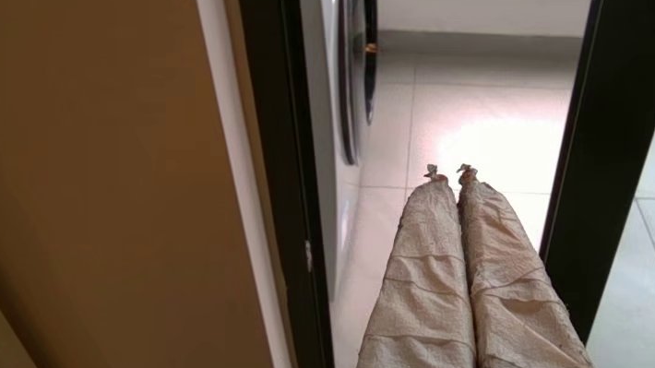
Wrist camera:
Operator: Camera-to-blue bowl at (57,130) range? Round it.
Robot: Not visible
Operator: If you measured straight from the point at (582,207) to the point at (25,90) with a ruler, what would you get? Round it.
Robot: 53 cm
Operator: Where in the image do you see any door stile, and how far from the camera (in cm)?
Robot: (624,93), 53 cm
Operator: I'd like the distance from the camera to the point at (647,20). Round it.
Robot: 49 cm
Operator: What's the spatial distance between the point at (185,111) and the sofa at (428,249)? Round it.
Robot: No sofa in this image
